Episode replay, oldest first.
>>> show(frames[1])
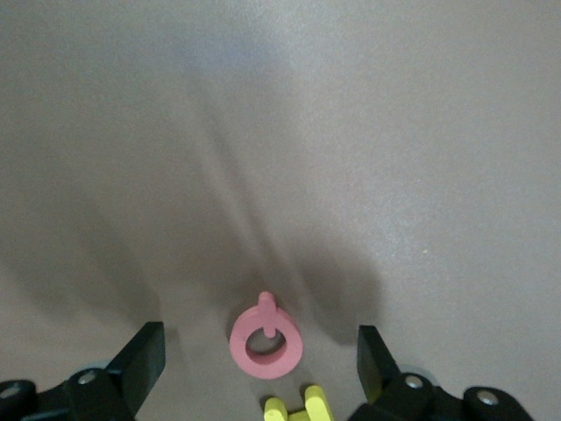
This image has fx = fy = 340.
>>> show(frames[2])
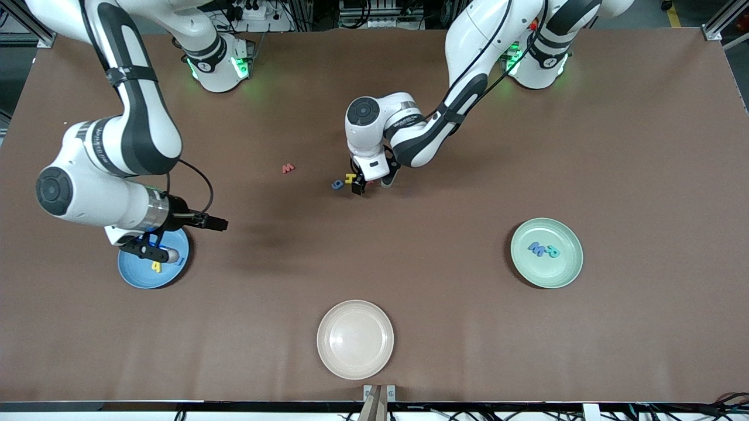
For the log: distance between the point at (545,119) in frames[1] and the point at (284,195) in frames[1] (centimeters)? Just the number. 11.3
